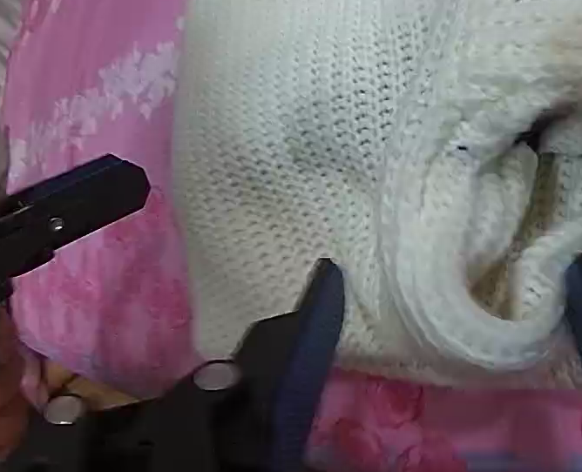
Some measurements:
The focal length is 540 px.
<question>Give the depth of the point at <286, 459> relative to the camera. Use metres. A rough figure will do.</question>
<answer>0.08 metres</answer>
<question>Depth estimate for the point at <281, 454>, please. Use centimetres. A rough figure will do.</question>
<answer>8 centimetres</answer>
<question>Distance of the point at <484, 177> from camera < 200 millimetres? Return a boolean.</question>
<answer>True</answer>
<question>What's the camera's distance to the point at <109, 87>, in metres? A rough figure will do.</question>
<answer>0.49 metres</answer>
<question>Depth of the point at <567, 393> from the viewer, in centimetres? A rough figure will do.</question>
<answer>17 centimetres</answer>
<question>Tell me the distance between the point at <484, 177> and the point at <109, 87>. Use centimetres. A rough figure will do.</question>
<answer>45 centimetres</answer>
